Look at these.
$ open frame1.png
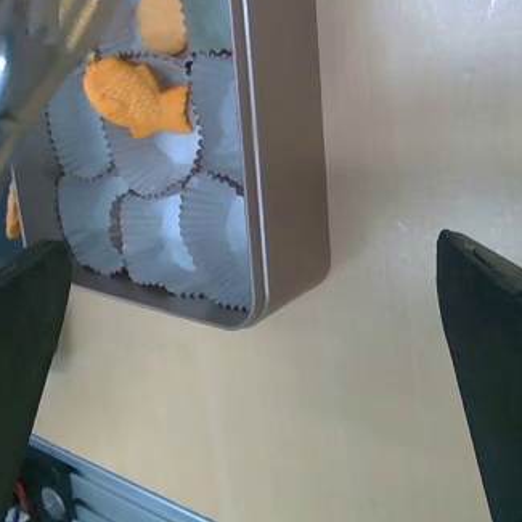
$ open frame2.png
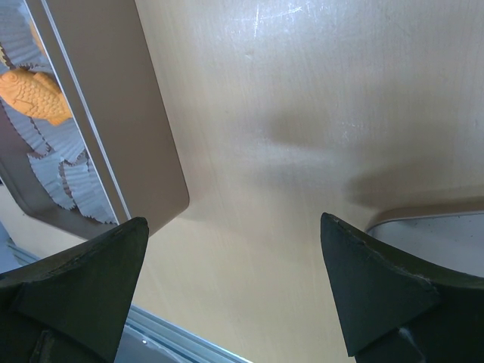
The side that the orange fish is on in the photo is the left.
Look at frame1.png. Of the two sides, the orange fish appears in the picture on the left.
